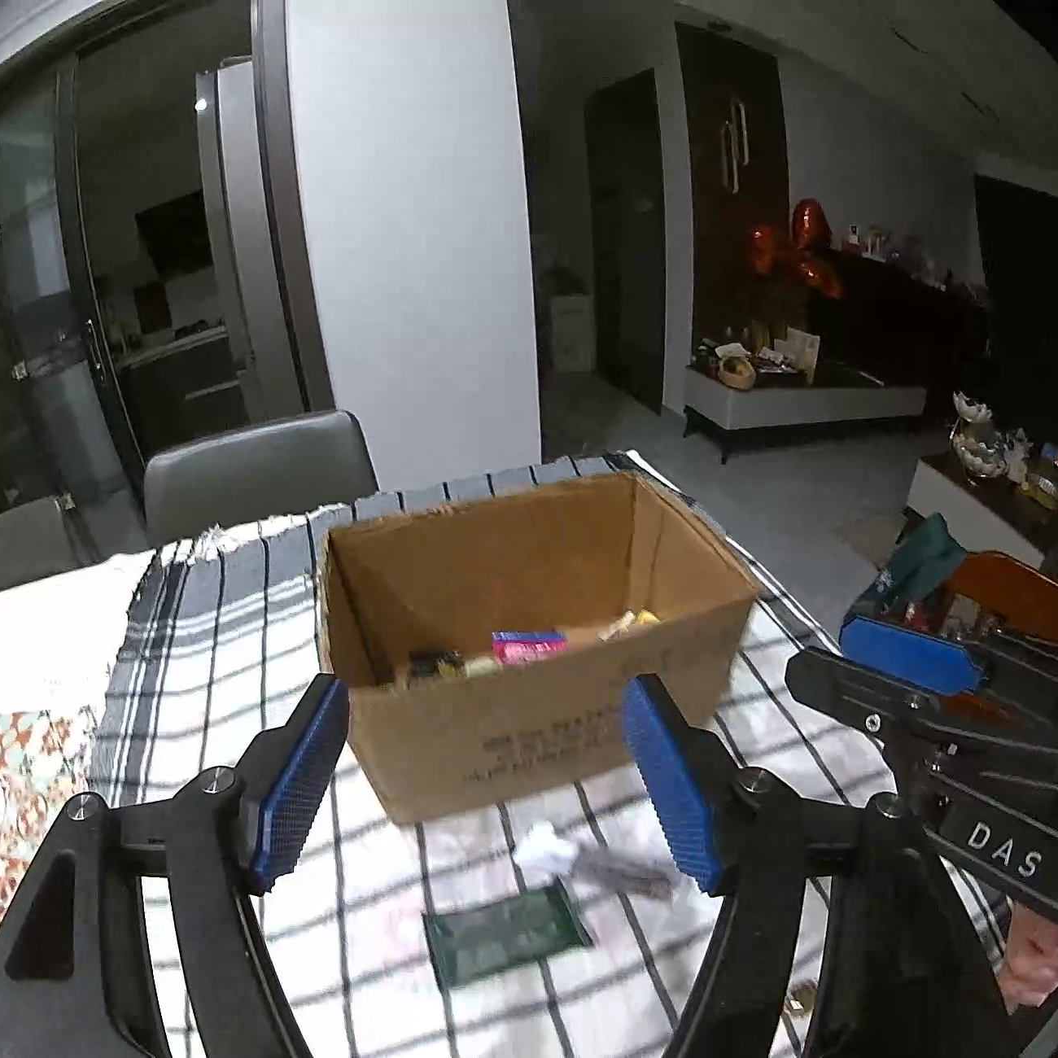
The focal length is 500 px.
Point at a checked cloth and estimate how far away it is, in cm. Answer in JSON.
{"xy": [207, 652], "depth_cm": 44.8}
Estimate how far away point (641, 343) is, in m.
2.757
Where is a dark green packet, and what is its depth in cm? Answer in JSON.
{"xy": [504, 937], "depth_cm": 22.5}
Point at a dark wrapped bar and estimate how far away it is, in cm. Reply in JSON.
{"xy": [618, 867], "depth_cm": 26.2}
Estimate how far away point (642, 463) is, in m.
0.687
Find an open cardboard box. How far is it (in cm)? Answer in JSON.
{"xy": [541, 733], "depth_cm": 25.8}
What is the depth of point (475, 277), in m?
1.209
